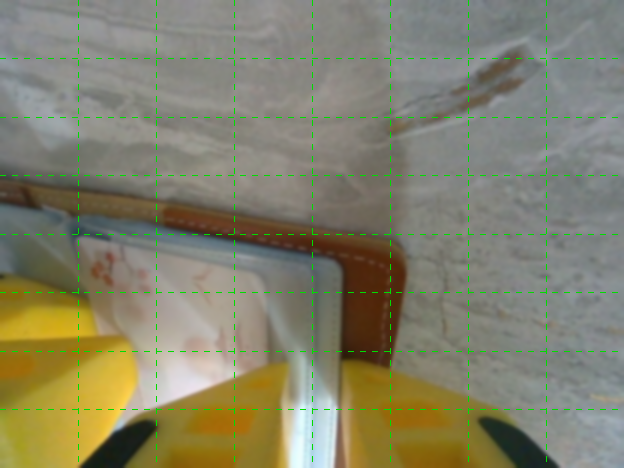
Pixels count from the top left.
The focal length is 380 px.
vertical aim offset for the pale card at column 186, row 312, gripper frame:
0.015 m up.
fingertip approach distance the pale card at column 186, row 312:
0.007 m.
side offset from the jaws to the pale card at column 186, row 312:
0.032 m to the left.
